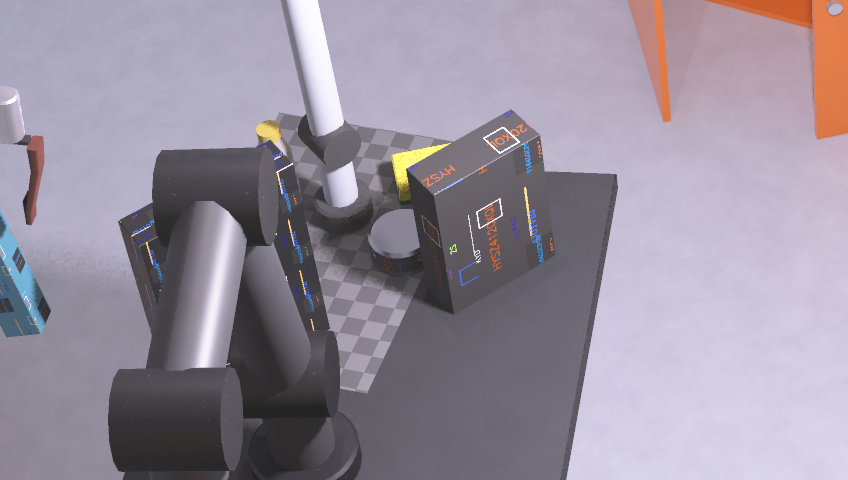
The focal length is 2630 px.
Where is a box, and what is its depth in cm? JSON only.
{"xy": [482, 211], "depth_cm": 313.5}
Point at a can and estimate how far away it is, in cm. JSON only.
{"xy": [395, 242], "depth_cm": 326.4}
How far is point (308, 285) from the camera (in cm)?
315.6
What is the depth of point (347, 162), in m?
3.259
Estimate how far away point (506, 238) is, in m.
3.190
